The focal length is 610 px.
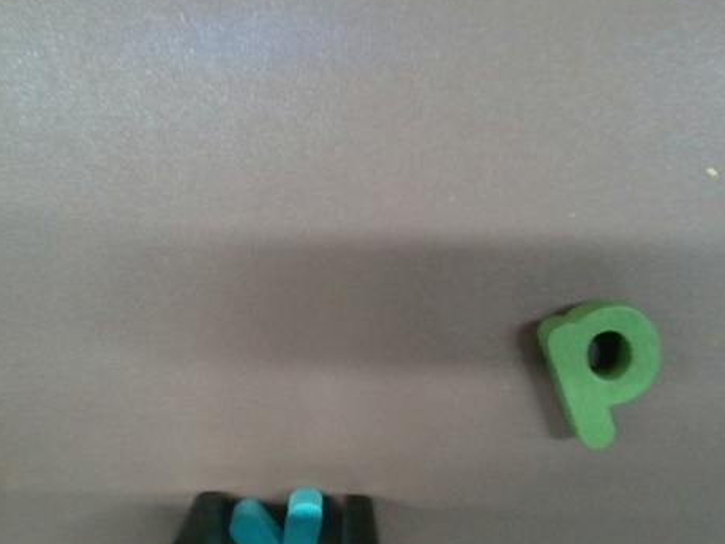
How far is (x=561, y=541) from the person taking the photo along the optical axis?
0.157 metres

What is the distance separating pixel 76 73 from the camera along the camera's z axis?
0.441 feet

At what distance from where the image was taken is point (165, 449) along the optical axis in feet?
0.484

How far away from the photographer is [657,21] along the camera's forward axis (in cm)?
13.9

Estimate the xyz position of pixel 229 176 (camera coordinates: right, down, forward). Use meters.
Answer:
(-0.030, -0.022, 0.139)

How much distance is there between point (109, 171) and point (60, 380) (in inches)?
2.06

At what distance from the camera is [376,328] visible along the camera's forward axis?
0.146m

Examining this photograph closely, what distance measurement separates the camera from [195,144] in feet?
0.452

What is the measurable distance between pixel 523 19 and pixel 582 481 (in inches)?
4.37

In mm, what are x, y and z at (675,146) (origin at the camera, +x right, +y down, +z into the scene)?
(70, -28, 144)

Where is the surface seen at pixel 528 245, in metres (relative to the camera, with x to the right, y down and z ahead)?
(0.038, -0.006, 0.145)

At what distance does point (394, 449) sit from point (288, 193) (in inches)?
2.67

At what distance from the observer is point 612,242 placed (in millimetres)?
146

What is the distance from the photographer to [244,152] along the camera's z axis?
139 mm

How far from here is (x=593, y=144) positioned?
5.61 inches

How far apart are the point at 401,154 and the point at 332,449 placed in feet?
0.240

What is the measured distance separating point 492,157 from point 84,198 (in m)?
0.094
